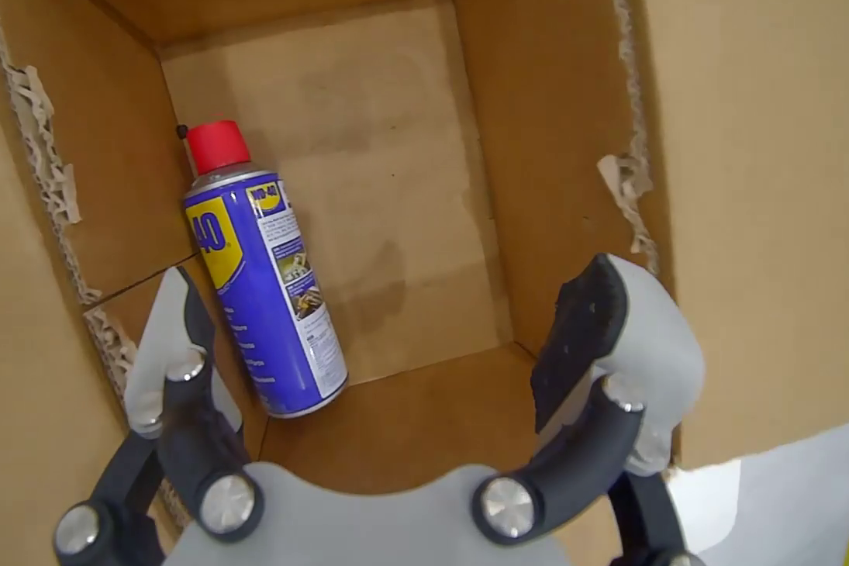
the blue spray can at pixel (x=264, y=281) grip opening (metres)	0.06
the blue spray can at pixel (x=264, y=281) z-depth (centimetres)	22
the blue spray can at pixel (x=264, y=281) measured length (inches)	8
